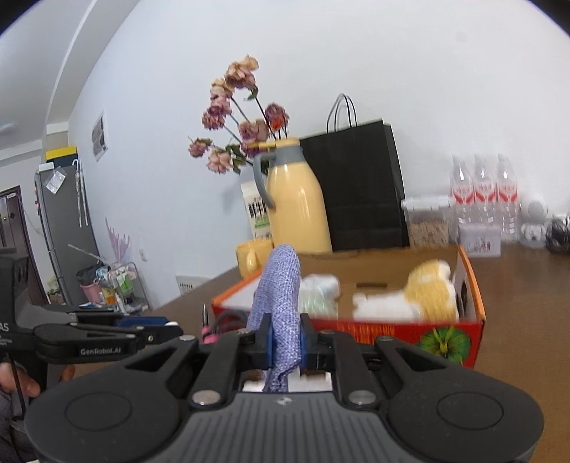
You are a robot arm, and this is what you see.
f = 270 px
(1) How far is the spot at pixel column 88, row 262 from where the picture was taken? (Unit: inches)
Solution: 86.6 inches.
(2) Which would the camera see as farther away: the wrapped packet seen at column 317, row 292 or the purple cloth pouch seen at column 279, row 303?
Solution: The wrapped packet.
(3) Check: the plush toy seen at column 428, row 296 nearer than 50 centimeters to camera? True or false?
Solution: True.
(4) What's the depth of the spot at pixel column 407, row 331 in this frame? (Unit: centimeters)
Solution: 22.2 centimeters.
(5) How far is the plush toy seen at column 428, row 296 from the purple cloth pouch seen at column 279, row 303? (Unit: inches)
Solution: 6.9 inches.
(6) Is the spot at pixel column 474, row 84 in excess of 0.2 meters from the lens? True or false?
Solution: True.
